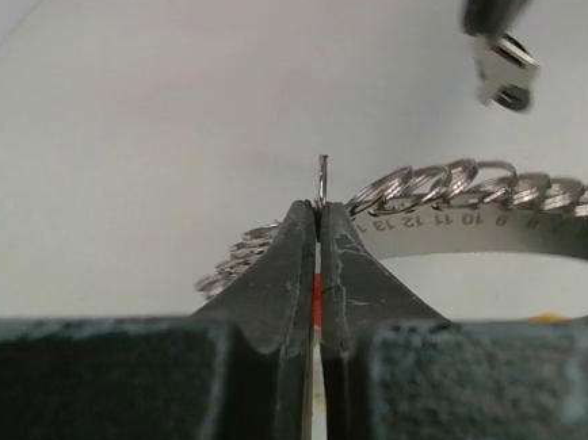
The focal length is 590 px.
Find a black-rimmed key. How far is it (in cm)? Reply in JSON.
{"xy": [501, 71], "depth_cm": 18.4}
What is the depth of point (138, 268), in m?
0.398
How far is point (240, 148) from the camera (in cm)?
43.1
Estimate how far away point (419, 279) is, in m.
0.323
